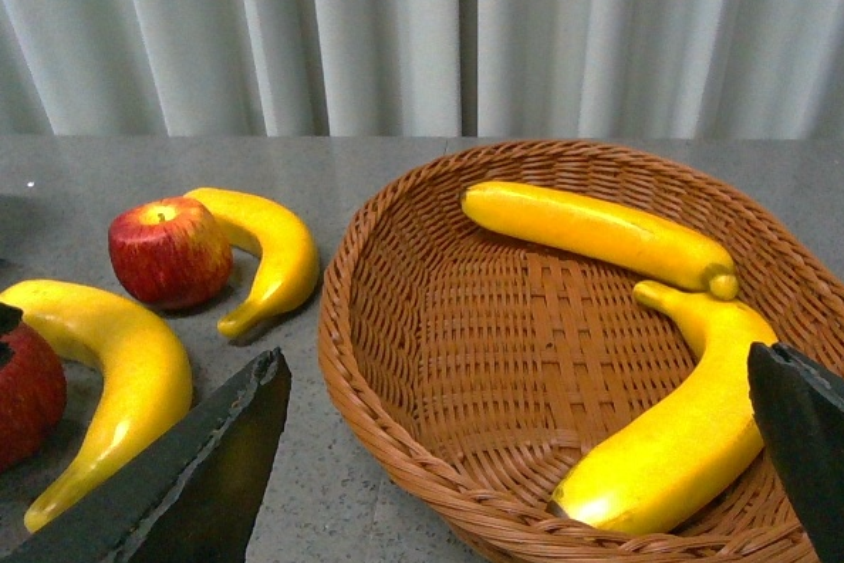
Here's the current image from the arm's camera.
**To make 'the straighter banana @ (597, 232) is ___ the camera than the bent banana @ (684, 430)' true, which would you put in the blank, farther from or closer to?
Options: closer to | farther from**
farther from

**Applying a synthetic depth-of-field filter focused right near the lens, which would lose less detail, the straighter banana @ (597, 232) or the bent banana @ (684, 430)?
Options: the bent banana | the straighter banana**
the bent banana

